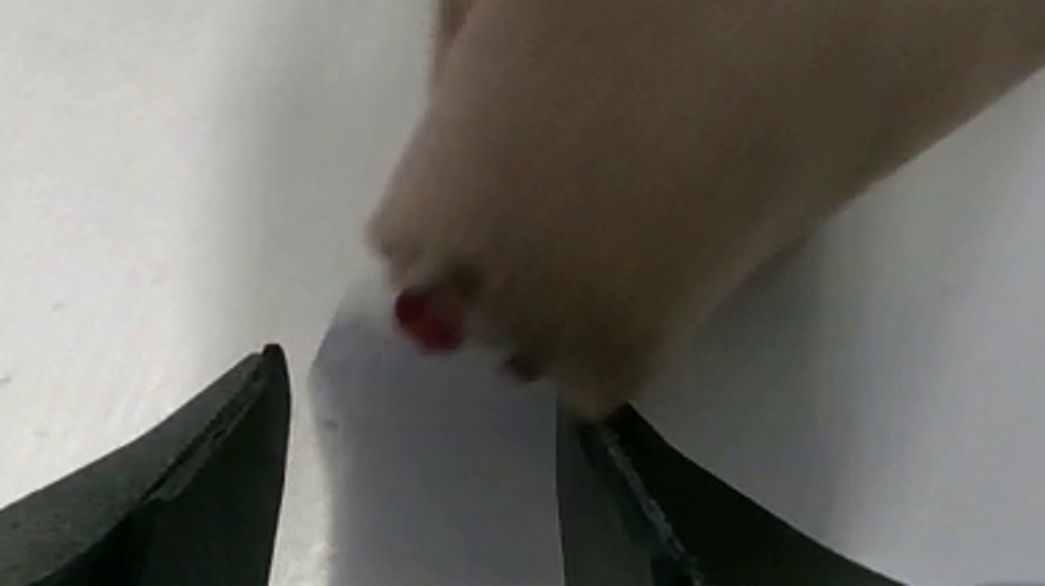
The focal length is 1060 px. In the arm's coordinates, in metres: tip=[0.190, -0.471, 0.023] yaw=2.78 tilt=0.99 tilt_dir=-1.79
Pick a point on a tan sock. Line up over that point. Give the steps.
Tan sock: pixel (710, 17)
Where the gripper would land: (437, 383)
Error right in the image ≈ 0.040 m
Error up in the image ≈ 0.039 m
Image right, in the arm's axes = (cos(yaw), sin(yaw)) = (cos(2.78), sin(2.78)) = (-0.935, 0.354)
Image up, in the arm's axes = (-sin(yaw), cos(yaw)) = (-0.354, -0.935)
Move = error right × image right + error up × image up = 0.040 × (-0.935, 0.354) + 0.039 × (-0.354, -0.935) = (-0.051, -0.022) m
Target = tip + move = (0.190, -0.471) + (-0.051, -0.022) = (0.139, -0.493) m
Distance to move = √((-0.051)² + (-0.022)²) = 0.056 m
Lined up already (within 0.02 m)? 0.056 ≥ 0.02, so no
